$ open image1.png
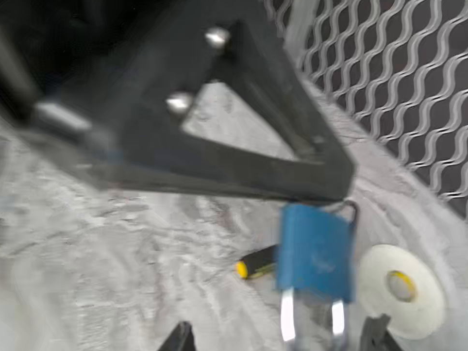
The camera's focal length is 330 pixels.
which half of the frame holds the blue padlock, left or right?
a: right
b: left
a
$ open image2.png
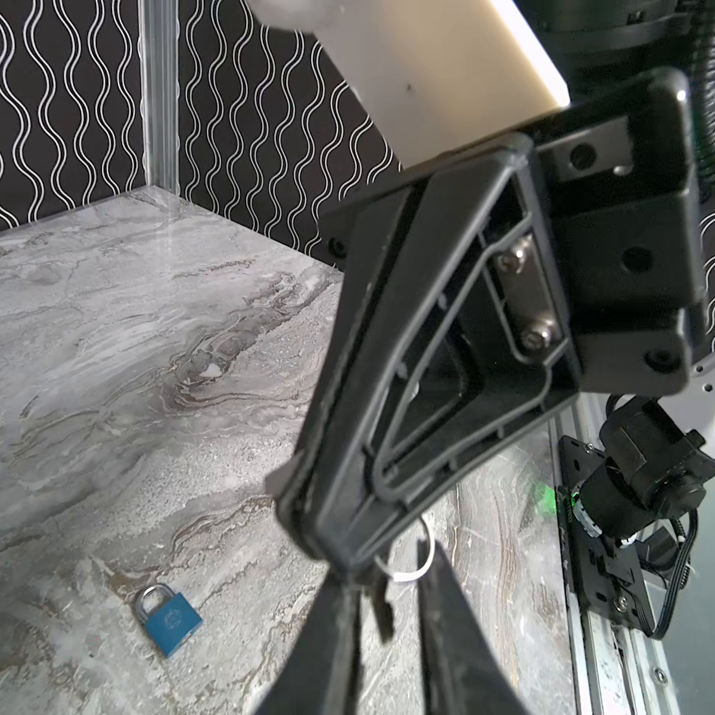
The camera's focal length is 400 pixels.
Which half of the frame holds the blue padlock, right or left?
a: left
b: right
a
